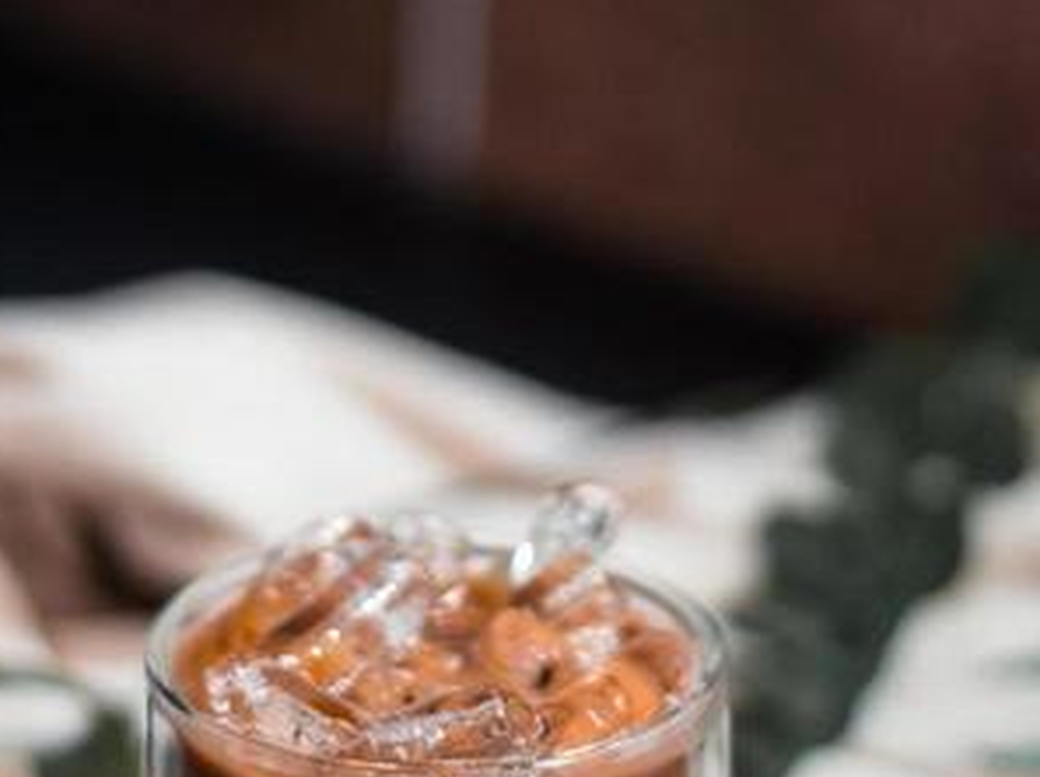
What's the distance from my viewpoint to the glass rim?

30.4 inches

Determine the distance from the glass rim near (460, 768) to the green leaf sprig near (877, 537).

9.2 inches

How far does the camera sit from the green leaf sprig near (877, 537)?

39.2 inches

